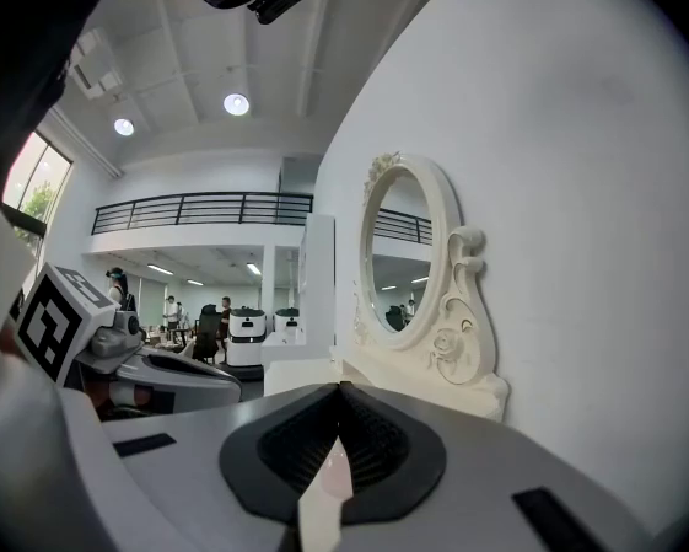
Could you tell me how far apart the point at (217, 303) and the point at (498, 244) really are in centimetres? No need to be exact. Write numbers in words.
Six hundred thirty-one centimetres

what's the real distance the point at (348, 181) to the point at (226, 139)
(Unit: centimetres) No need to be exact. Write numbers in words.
Four hundred fifty-nine centimetres

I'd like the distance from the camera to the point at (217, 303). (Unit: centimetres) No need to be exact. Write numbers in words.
Four hundred ninety-seven centimetres

